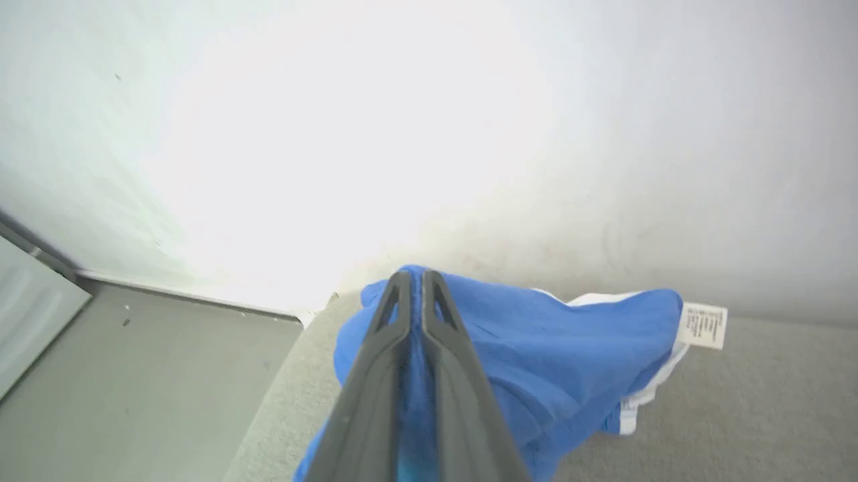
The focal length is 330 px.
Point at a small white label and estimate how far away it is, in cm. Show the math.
Pixel: (703, 325)
Endpoints: (681, 323), (725, 329)
Apparent size = sqrt((725 - 681)^2 + (329 - 323)^2) = 44 px
Real size ≈ 2.9 cm
Depth = focal length * real size / apparent size = 330 * 2.9 / 44 = 21.8 cm
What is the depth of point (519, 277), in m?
0.448
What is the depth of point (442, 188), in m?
0.370
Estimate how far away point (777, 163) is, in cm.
23.9
